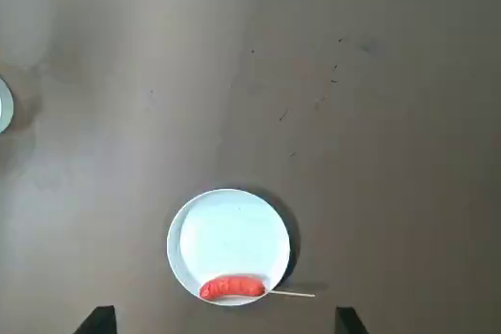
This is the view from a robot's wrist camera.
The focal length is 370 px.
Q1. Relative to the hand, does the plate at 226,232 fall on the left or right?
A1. left

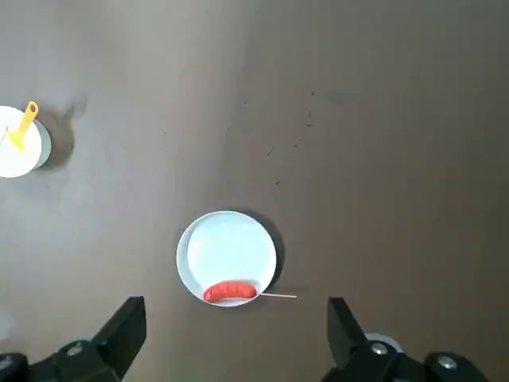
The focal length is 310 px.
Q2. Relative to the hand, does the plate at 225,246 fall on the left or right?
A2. left

